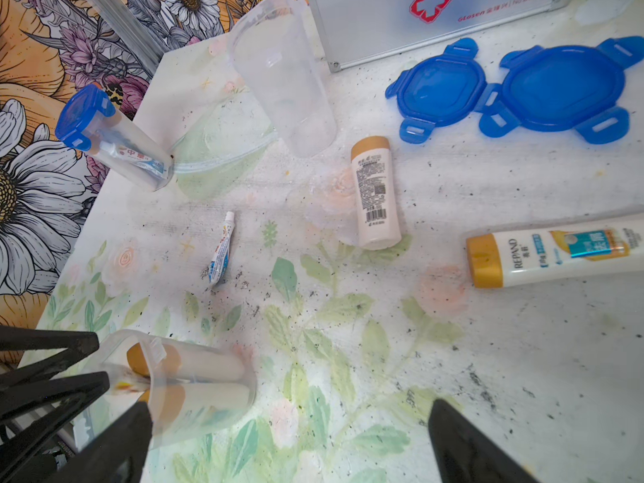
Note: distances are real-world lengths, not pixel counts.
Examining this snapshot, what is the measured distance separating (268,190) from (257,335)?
17.8cm

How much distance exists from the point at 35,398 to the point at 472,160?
0.377m

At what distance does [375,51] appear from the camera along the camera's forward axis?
0.382m

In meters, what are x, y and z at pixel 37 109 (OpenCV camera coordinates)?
(-0.546, -0.238, 0.478)

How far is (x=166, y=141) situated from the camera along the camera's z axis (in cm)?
50.5

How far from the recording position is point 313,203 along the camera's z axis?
0.344m

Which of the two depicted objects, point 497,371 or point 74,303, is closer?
point 497,371

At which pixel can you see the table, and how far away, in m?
[371, 338], 0.268 m

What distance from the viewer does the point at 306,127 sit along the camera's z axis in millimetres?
328

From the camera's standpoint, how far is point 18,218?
0.465m

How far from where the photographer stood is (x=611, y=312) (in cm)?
22.7

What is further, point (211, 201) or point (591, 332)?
point (211, 201)

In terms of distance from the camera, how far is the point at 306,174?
364 mm

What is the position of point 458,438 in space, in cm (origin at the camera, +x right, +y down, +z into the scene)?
(3.7, 5.1, 8.1)

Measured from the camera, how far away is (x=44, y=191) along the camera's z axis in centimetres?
49.8

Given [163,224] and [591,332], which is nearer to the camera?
[591,332]

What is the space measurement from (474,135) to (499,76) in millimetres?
69

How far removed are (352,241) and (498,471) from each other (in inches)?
9.72
